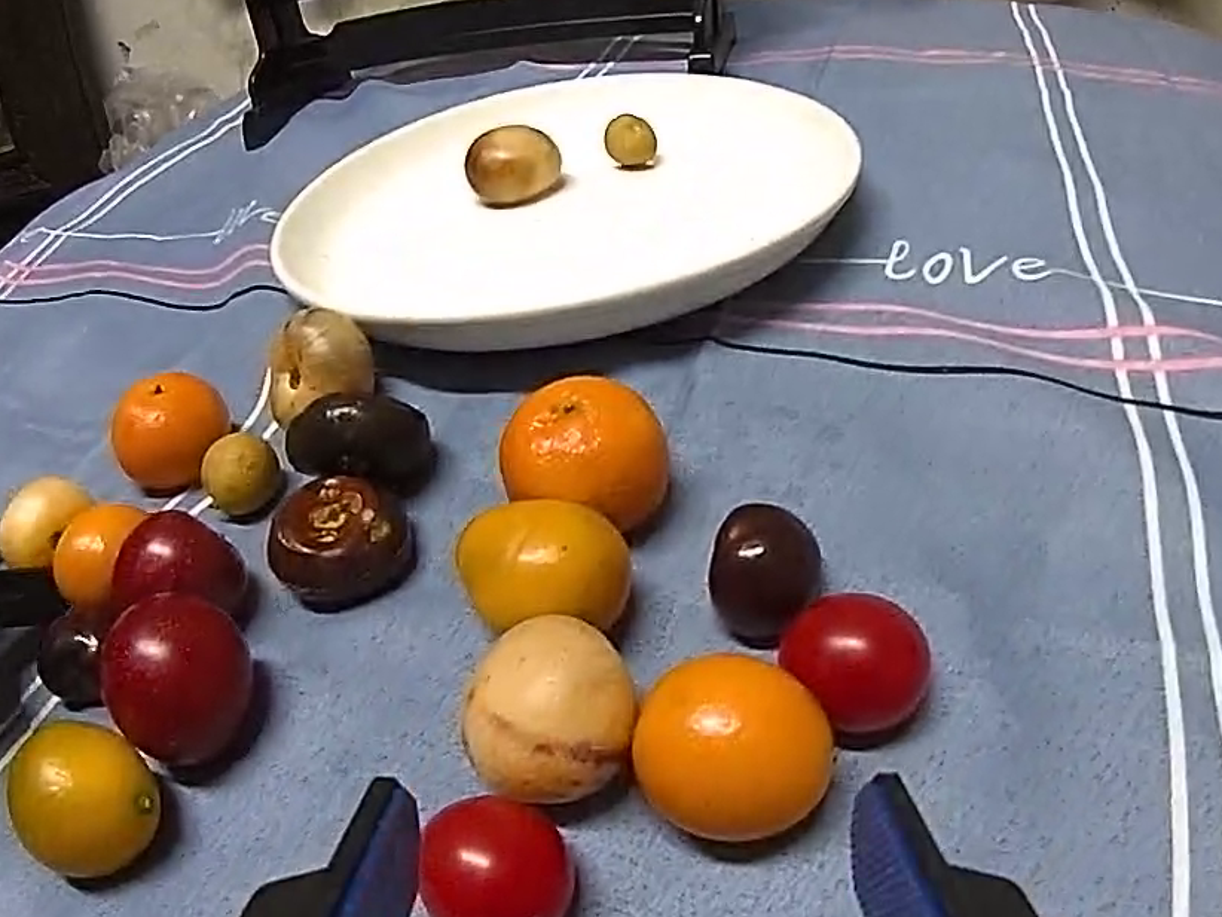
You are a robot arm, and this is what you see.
**Question:** Would the red round fruit @ <857, 650> get closer to the centre if the camera's view shifted left?
**Answer:** no

**Question:** If I tell you to grab whichever is farther right in the image, which do you take, the small tan round fruit @ <550, 705> or the red round fruit @ <857, 650>?
**Answer:** the red round fruit

